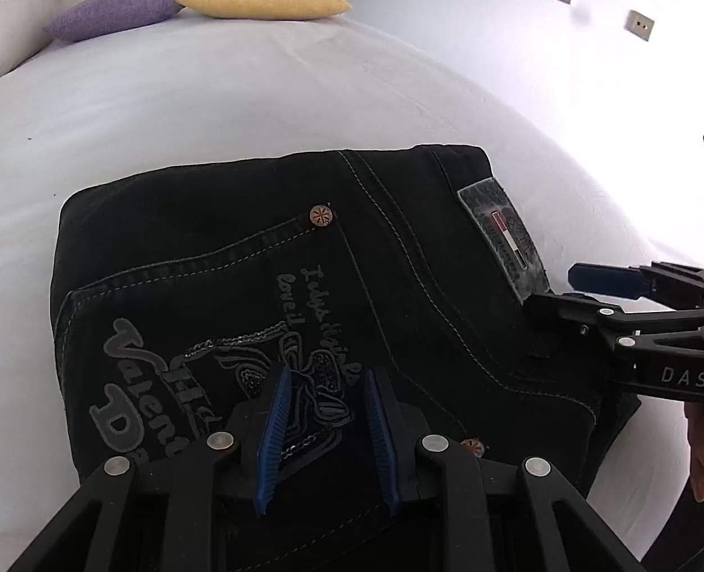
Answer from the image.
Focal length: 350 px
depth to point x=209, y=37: 19in
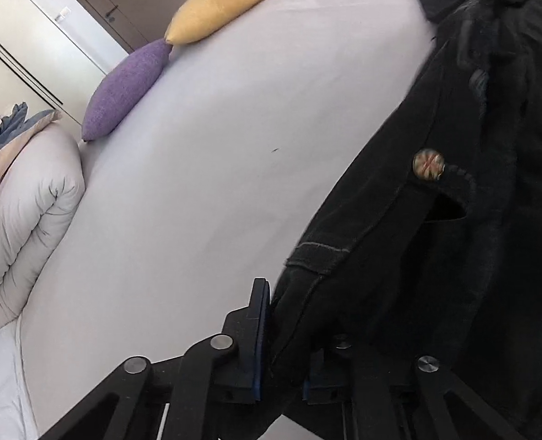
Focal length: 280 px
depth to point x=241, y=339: 3in
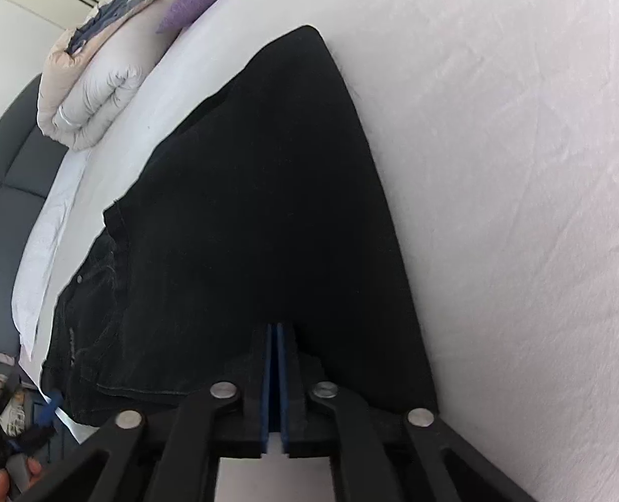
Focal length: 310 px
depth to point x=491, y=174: 4in
